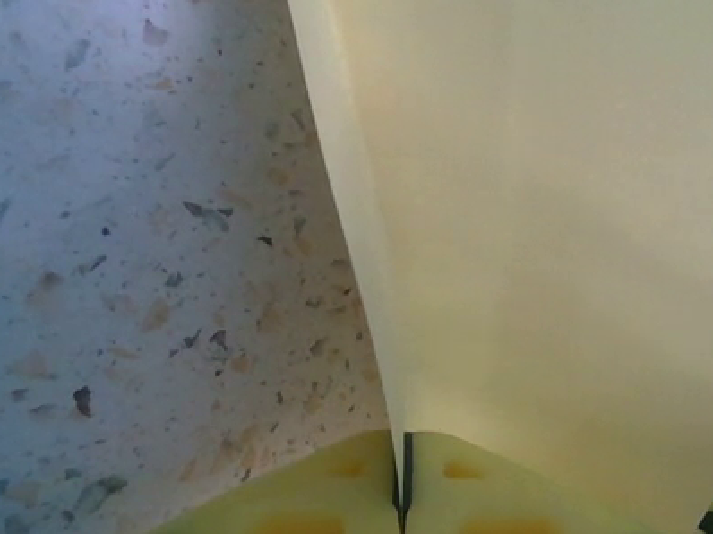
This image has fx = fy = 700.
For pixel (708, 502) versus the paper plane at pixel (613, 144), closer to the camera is the paper plane at pixel (613, 144).
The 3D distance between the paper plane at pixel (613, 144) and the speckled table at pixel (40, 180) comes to seven centimetres.
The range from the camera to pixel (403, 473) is eight centimetres.
